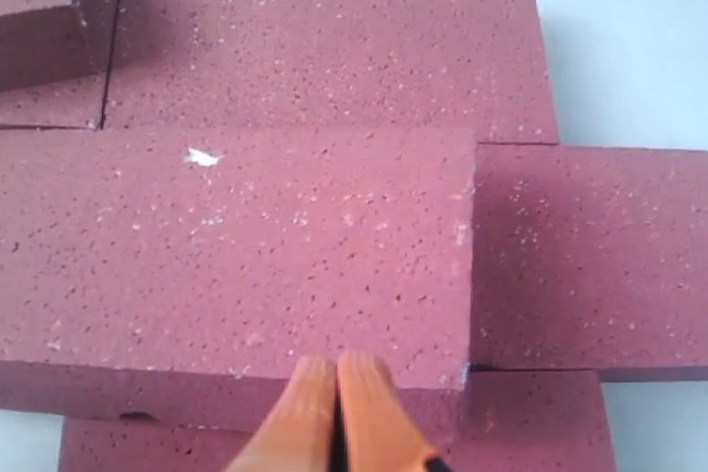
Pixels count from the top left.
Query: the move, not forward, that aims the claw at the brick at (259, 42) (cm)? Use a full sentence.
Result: Before approaching the brick at (259, 42), the arm must first move 4.1 cm left and 5.2 cm up.
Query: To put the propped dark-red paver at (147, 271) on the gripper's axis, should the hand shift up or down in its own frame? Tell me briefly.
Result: Go down.
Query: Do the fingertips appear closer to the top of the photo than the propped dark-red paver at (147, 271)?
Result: No.
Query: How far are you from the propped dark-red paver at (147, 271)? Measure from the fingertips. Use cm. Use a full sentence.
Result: The gap between the jaw tips and the propped dark-red paver at (147, 271) is about 13.1 cm.
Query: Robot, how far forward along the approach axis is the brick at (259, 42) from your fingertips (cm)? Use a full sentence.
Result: The approach-axis offset between the TCP and the brick at (259, 42) is 25.0 cm.
